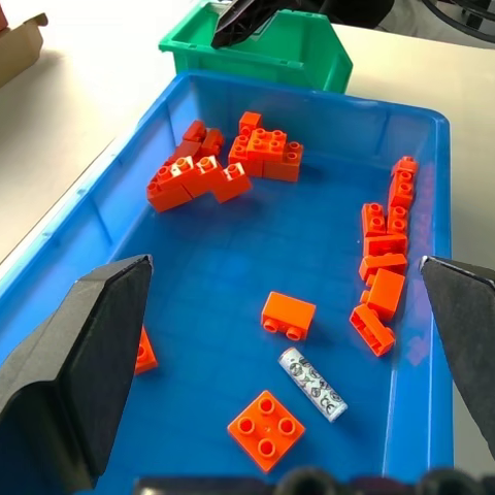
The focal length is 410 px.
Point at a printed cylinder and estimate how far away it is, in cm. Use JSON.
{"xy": [315, 384], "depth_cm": 22.0}
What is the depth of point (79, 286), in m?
0.076
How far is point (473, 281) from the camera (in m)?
0.079
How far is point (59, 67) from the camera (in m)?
0.483
